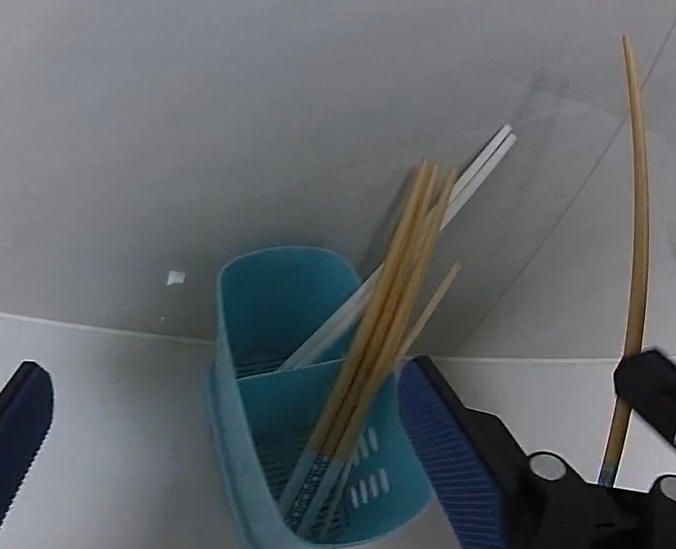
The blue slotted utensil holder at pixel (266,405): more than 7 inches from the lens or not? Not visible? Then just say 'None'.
Yep

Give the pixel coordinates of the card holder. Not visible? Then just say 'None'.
None

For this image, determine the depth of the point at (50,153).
About 8.6 inches

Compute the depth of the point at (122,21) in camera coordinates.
About 6.7 inches

